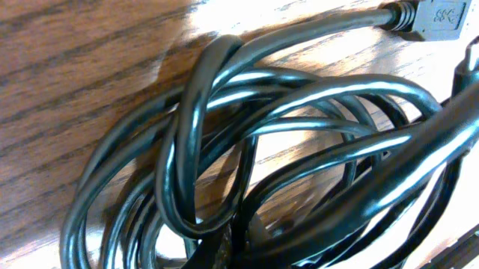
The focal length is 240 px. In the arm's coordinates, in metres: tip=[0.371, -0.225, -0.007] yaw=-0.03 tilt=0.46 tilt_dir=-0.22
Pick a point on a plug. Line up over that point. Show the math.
Plug: pixel (428, 21)
Spot straight below the gripper: (233, 214)
Error right in the picture ≈ 0.069 m
Error up in the picture ≈ 0.070 m
Picture right, in the arm's axes = (cos(yaw), sin(yaw)) = (cos(-0.03), sin(-0.03)) = (1.000, -0.030)
Picture up, in the arm's axes = (-sin(yaw), cos(yaw)) = (0.030, 1.000)
Move = error right · picture right + error up · picture up = 0.069 · (1.000, -0.030) + 0.070 · (0.030, 1.000) = (0.071, 0.068) m
Goal = tip + move = (0.371, -0.225) + (0.071, 0.068) = (0.442, -0.157) m
Length of the move = √(0.071² + 0.068²) = 0.098 m
Lined up already (within 0.02 m)? 0.098 ≥ 0.02, so no
